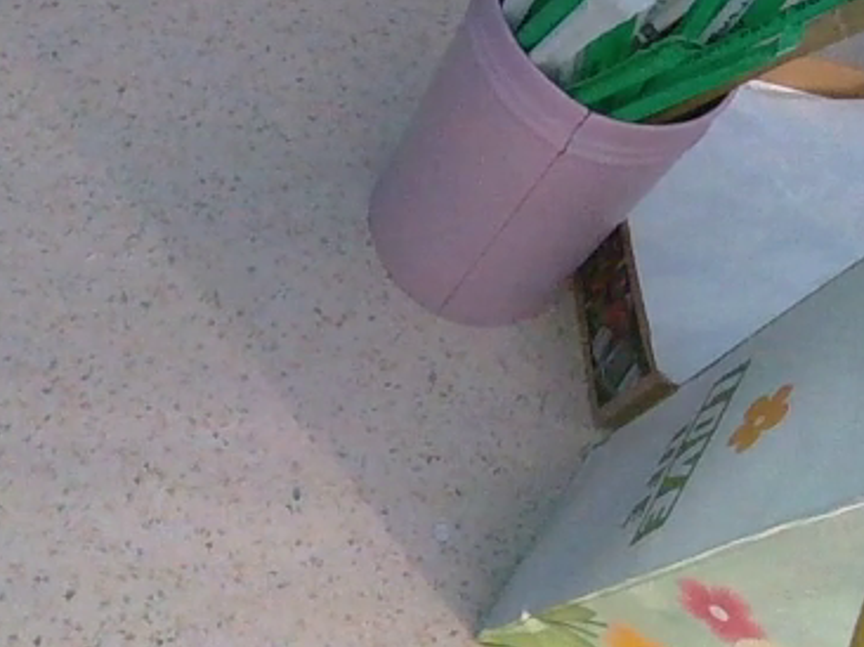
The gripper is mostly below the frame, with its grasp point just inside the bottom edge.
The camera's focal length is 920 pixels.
fingertips to the bag at x=853, y=416 along approach axis (mm) = 110
the bag at x=853, y=416 side-to-side offset from the jaws (mm; count left as positive) = -106
